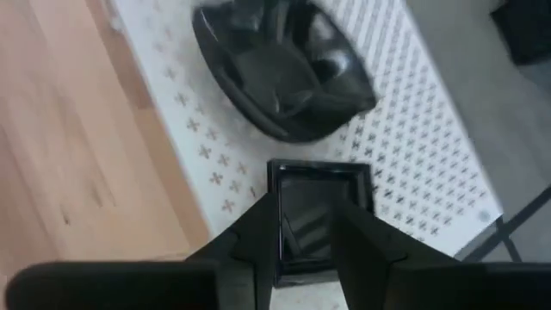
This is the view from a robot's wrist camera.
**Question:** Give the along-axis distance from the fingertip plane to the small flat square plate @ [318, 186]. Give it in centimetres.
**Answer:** 4.3

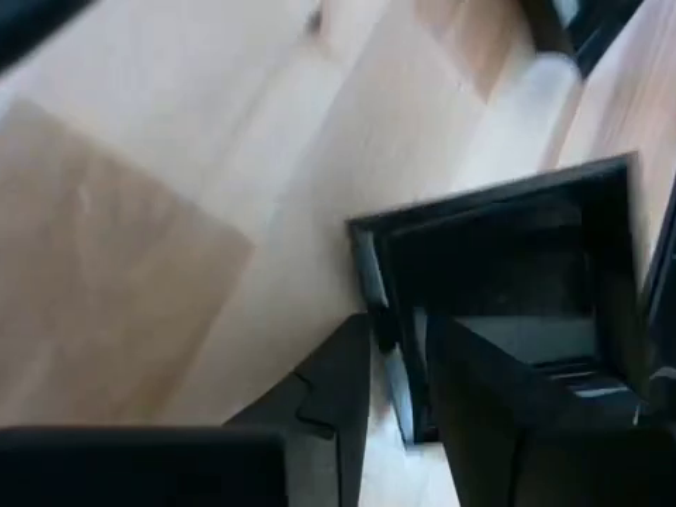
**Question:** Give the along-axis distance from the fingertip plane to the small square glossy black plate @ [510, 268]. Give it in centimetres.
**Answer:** 1.4

